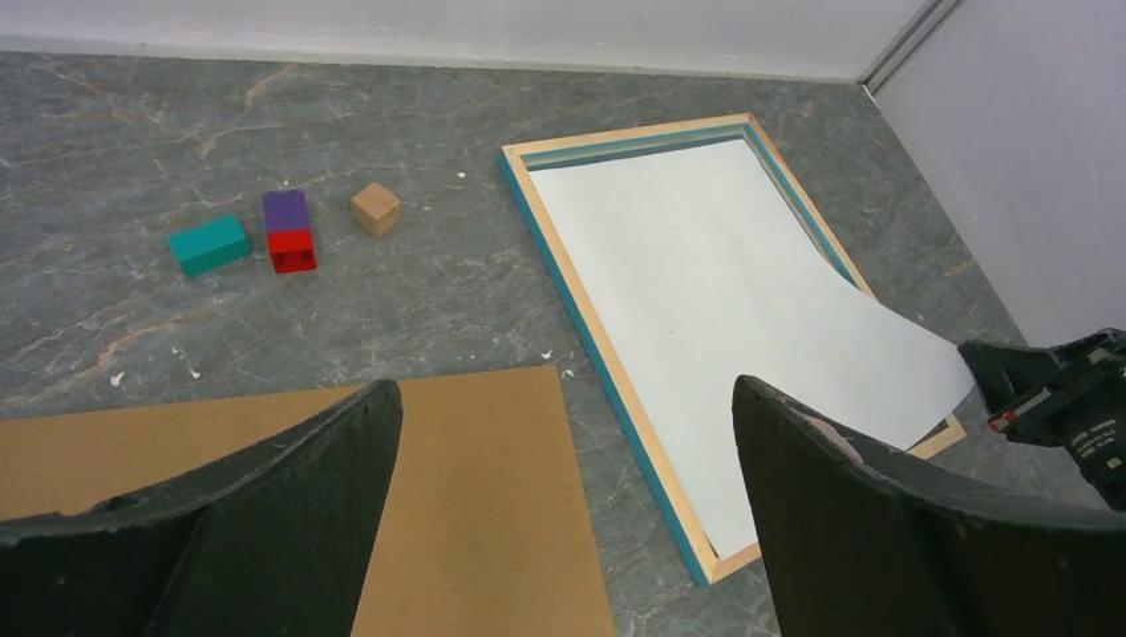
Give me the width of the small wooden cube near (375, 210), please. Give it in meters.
Something like 0.039 meters.
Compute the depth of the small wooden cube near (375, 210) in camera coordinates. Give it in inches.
I'd estimate 19.1 inches.
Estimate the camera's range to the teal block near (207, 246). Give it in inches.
Approximately 17.1 inches.
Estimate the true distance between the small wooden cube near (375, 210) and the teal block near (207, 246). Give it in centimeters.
About 12.7 centimeters, straight-line.
